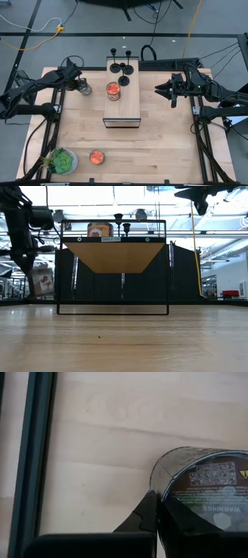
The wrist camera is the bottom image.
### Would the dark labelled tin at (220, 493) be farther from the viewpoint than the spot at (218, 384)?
No.

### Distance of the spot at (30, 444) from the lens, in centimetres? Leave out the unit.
17.7

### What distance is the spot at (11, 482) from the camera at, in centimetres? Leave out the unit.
18.5

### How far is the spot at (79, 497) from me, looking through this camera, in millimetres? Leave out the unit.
194

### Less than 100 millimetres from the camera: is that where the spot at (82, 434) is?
No.

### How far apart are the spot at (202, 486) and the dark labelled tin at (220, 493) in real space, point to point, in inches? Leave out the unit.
0.5

